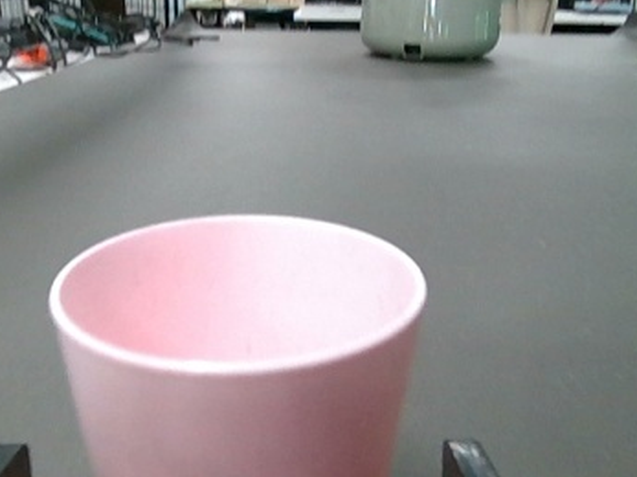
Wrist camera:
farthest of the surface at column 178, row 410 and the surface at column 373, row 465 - the surface at column 373, row 465
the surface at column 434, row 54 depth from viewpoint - 120.3 centimetres
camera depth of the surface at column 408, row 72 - 106.3 centimetres
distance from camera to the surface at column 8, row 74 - 102.7 centimetres
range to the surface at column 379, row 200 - 46.3 centimetres
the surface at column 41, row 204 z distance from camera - 44.1 centimetres
